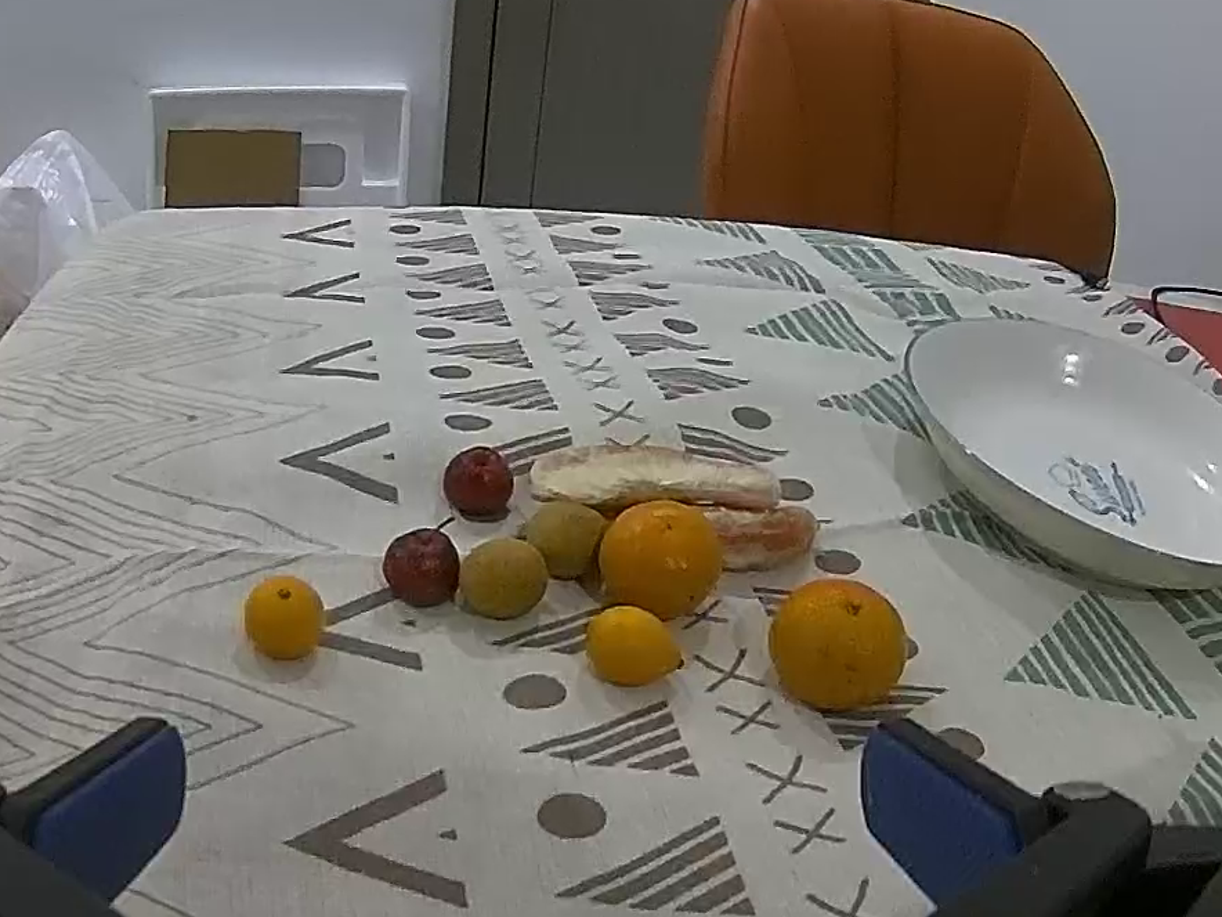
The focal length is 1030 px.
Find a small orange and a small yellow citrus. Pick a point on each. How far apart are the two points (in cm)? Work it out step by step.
Small orange: pixel (832, 635), depth ~ 29.0 cm
Small yellow citrus: pixel (279, 610), depth ~ 29.3 cm
Offset in the image plane ~ 16.1 cm
Depth offset = 29.3 - 29.0 = 0.3 cm
Distance = sqrt(offset in the image plane**2 + depth offset**2) = sqrt(16.1**2 + 0.3**2) = 16.1 cm
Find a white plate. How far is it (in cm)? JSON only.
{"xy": [1102, 454], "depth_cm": 44.8}
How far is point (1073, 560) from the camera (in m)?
0.36
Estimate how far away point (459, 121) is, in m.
1.75
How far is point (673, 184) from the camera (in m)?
1.86
